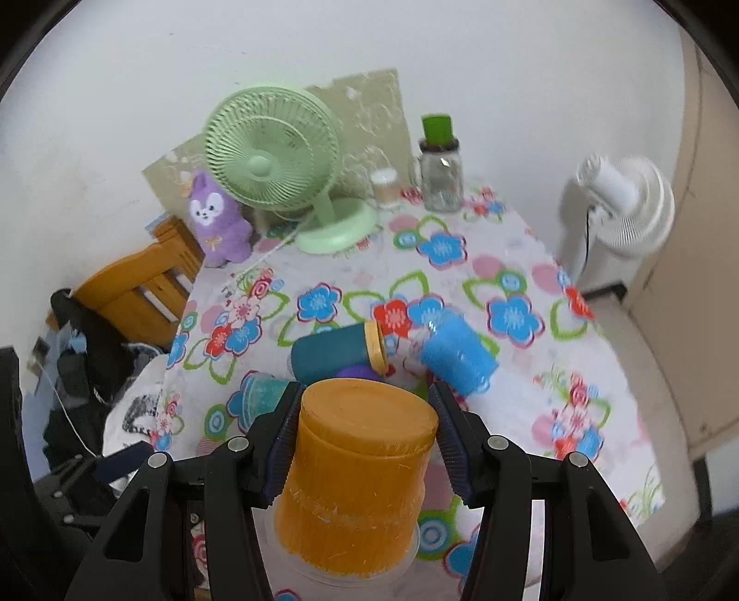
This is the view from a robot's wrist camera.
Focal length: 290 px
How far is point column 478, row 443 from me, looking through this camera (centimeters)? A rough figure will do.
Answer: 8 centimeters.
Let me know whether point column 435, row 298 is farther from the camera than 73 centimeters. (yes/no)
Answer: No.
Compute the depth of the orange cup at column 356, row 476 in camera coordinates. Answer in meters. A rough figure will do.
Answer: 0.08 meters.
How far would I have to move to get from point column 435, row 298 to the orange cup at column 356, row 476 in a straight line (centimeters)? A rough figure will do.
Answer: 34 centimeters.
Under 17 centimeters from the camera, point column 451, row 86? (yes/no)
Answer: No.
